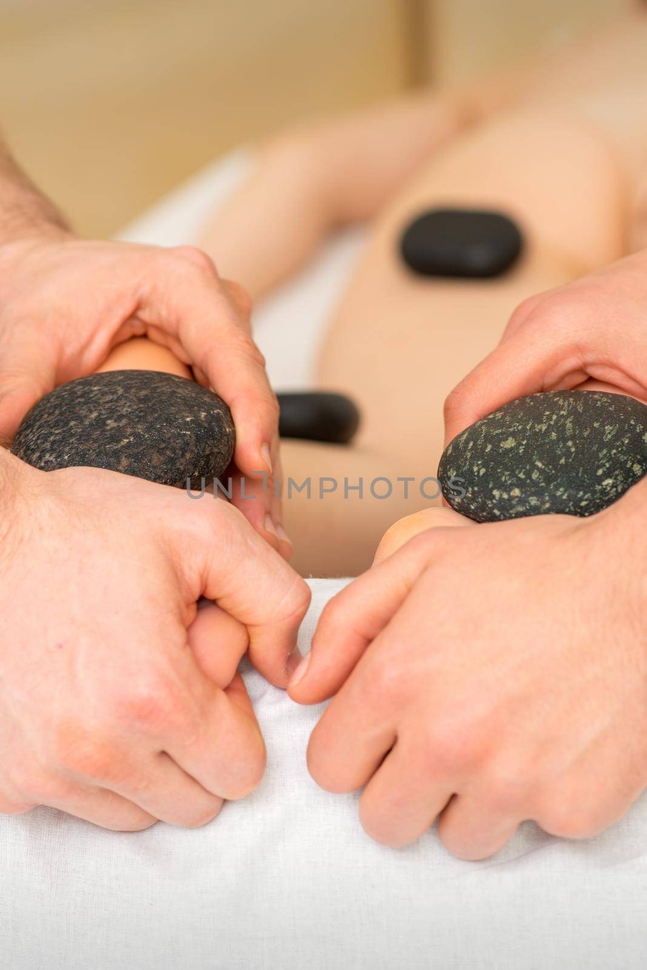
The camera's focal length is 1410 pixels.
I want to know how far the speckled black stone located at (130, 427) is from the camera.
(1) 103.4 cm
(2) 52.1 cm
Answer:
(2)
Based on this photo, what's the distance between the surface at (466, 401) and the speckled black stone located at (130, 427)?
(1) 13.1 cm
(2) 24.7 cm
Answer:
(1)
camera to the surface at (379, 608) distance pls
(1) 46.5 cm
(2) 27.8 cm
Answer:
(1)
